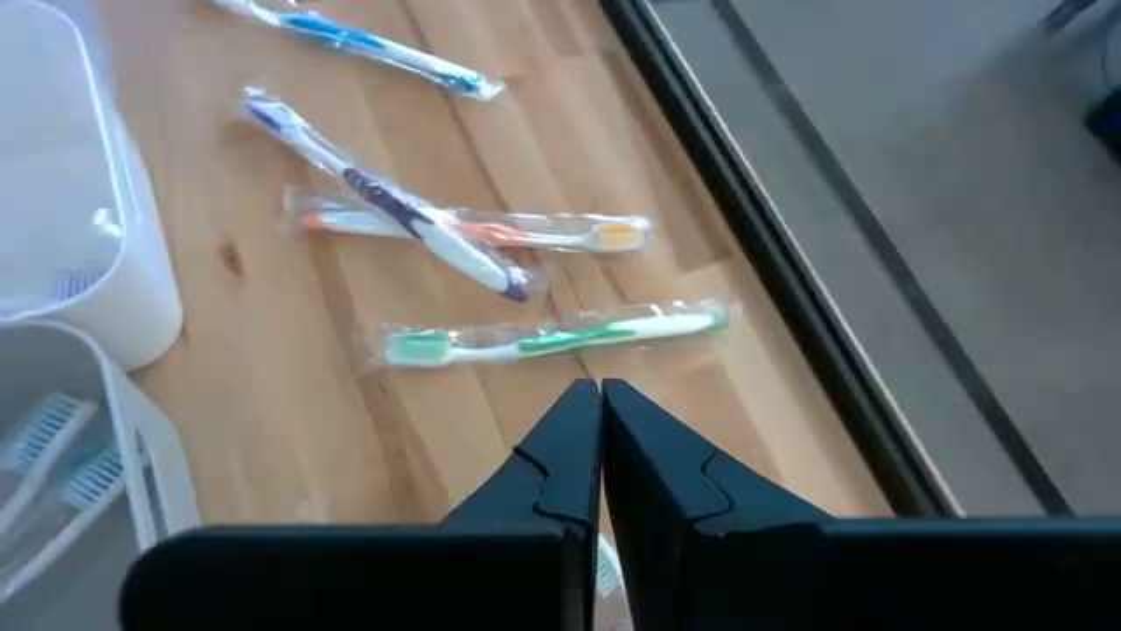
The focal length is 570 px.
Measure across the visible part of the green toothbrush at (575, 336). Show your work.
Physical span ≈ 18.5 cm
Edges: (383, 353), (725, 323)
Span in pixels = √((725 - 383)² + (353 - 323)²) = 343 px
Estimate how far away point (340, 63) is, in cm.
34.1
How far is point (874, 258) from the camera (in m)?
1.526
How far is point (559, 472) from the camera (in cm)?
6.9
